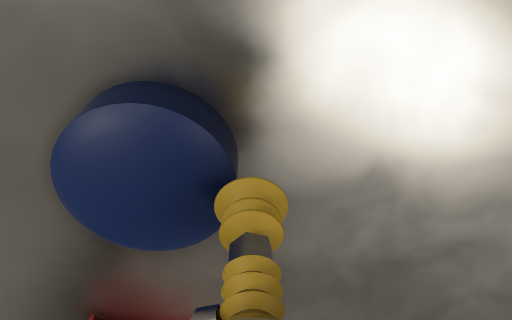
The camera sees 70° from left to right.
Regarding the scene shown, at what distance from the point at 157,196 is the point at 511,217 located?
164 millimetres

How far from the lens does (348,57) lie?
0.13 m

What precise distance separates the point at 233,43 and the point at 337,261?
12.2 centimetres

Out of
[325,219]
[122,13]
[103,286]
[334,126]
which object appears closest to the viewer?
[122,13]

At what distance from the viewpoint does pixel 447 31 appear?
0.13 meters

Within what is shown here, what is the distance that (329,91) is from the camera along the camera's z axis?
139 mm

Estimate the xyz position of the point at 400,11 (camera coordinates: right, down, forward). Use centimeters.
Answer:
(4.9, -5.0, 12.3)

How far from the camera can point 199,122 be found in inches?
4.89

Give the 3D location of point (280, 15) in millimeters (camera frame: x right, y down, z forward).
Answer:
(8, -49, 123)

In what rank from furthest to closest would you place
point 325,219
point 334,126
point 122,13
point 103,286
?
point 103,286 > point 325,219 > point 334,126 > point 122,13

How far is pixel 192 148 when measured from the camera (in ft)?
0.40

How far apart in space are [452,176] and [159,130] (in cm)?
12.6

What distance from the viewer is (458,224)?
0.580 feet

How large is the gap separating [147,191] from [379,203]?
10.3 cm

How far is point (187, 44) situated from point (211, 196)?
0.05 metres

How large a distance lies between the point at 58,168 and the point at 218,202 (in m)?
0.06

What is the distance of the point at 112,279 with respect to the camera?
19.4 cm

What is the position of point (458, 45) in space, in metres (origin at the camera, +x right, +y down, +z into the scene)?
(0.072, -0.041, 0.130)

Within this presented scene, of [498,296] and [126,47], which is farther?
[498,296]

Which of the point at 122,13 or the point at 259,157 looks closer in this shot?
the point at 122,13

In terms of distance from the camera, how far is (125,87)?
130 millimetres

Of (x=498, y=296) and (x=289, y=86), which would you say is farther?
(x=498, y=296)

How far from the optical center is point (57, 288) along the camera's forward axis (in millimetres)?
197
